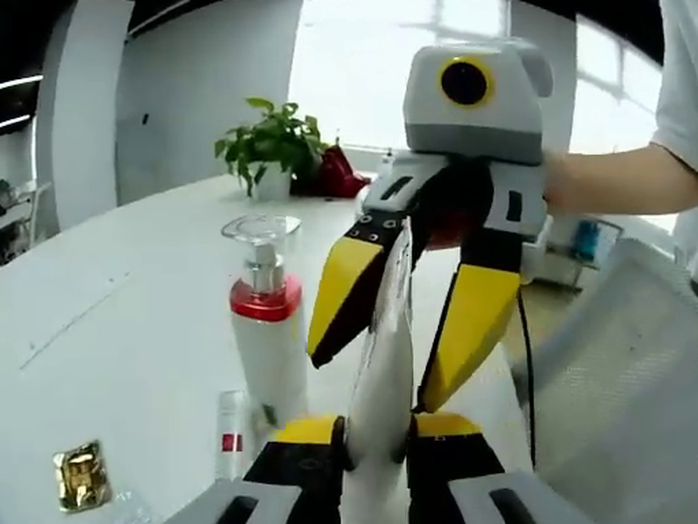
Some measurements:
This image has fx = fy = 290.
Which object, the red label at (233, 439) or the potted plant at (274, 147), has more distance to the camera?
the potted plant
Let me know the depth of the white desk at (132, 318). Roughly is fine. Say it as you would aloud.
thirty-one centimetres
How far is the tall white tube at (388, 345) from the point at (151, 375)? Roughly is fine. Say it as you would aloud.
twenty-eight centimetres
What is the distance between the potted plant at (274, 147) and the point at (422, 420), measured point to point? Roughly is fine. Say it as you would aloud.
eighty-seven centimetres
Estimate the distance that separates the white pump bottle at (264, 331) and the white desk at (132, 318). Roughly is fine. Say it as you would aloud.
twenty-nine centimetres
